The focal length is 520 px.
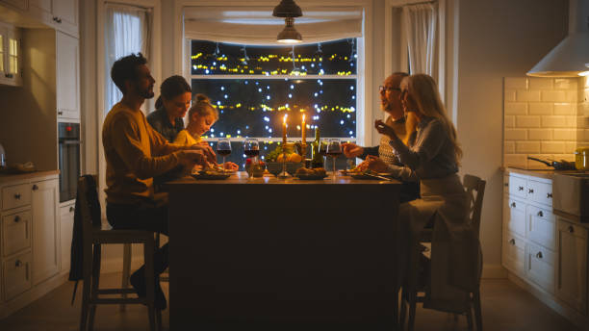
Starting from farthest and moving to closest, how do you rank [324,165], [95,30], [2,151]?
1. [95,30]
2. [2,151]
3. [324,165]

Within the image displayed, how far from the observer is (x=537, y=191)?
3.79 m

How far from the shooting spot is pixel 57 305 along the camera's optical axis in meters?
3.75

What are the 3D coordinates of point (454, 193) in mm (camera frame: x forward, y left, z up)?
(2977, -911, -161)

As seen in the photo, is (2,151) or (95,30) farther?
(95,30)

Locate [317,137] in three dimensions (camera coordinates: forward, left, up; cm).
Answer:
(312, -14, 17)

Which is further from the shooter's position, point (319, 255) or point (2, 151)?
point (2, 151)

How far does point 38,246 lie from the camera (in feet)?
12.7

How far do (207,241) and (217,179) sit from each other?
0.32 m

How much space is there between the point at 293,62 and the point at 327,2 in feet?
2.28

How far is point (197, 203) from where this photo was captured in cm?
260

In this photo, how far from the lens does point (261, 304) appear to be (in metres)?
2.66

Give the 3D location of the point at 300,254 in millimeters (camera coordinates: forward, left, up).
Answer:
(2645, -32, -450)

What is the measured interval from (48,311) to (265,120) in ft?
8.98

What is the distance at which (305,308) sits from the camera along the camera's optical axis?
2658 millimetres

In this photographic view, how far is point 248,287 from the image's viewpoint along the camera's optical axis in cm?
265

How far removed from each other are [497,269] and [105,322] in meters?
3.21

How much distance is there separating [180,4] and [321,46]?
146 cm

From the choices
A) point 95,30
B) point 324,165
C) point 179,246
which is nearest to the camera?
point 179,246

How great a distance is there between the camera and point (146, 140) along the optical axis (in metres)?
3.06

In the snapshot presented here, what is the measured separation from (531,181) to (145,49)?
11.7ft

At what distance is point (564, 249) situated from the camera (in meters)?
3.40

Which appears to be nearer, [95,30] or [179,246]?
[179,246]
